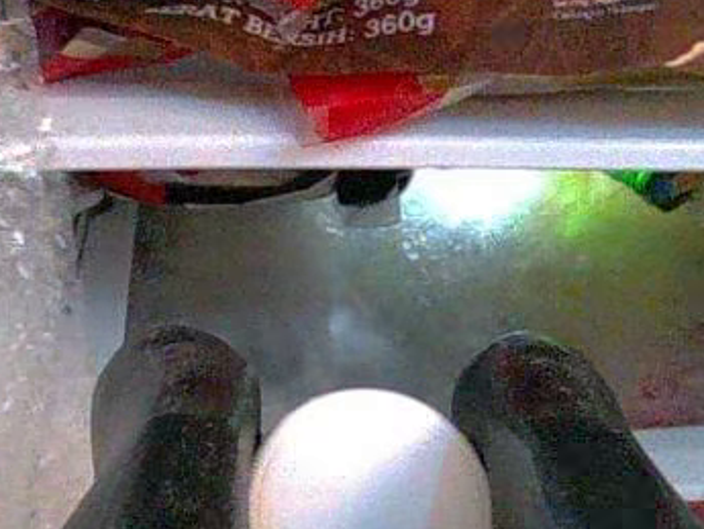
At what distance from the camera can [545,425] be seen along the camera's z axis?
78 mm

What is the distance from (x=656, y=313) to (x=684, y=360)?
1.58 inches

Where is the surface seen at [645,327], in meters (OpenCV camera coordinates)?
(0.161, 0.035, 0.465)

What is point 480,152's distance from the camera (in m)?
0.22

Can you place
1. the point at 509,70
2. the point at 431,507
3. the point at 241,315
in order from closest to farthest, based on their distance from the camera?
the point at 431,507 → the point at 509,70 → the point at 241,315

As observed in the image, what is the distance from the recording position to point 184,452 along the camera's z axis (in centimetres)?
7.2

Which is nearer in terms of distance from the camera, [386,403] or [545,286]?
[386,403]

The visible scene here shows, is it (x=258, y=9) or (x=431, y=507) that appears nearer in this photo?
(x=431, y=507)

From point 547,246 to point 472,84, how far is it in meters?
0.33

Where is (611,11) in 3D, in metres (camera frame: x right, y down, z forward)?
(0.062, -0.060, 0.207)

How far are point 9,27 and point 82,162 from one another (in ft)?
0.11

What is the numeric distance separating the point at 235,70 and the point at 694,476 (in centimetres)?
27.1

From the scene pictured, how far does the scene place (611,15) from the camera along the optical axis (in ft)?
0.68

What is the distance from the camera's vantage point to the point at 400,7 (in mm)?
217

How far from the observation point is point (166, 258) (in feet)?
1.62

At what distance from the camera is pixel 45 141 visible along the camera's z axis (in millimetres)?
197

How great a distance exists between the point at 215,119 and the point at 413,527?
15.1 cm

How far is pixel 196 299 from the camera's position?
470mm

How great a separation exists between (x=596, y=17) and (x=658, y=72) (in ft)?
0.07

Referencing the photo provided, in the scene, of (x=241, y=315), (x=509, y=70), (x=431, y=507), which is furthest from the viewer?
(x=241, y=315)

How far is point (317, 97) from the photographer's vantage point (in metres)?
0.21

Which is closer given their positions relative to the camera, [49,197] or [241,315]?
[49,197]

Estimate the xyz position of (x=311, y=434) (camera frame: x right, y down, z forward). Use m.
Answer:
(-0.004, 0.017, 0.084)
